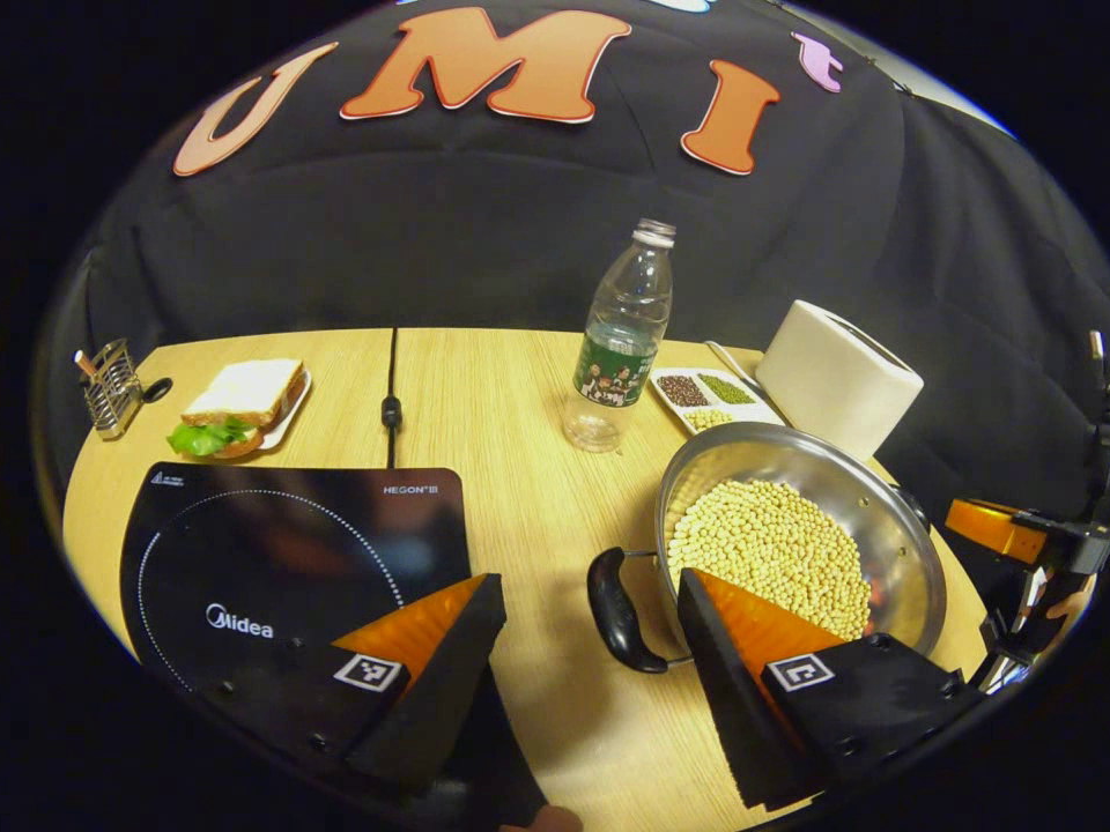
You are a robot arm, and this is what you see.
**How far does the camera sit from the steel pot?**
Approximately 0.254 m

**I need to know which of the black induction cooktop and the plastic bottle is farther from the camera.**
The plastic bottle

**Given the plate and the white toaster, return the one farther from the camera.**
The white toaster

**How wide should I open the fingers to get around the plastic bottle?**
Approximately 0.061 m

**What is the true 3D distance from the white toaster @ (x=838, y=376) to the steel pot @ (x=890, y=526)?**
Approximately 0.211 m

